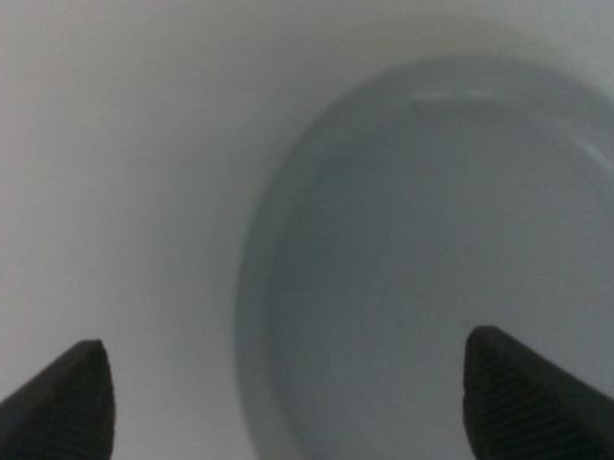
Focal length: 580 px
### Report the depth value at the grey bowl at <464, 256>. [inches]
8.6

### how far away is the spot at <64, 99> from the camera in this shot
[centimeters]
18.8

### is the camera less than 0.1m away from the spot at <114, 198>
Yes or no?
no

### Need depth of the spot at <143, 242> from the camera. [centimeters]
18.8

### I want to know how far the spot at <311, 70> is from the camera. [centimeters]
21.2

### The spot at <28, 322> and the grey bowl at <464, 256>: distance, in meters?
0.152

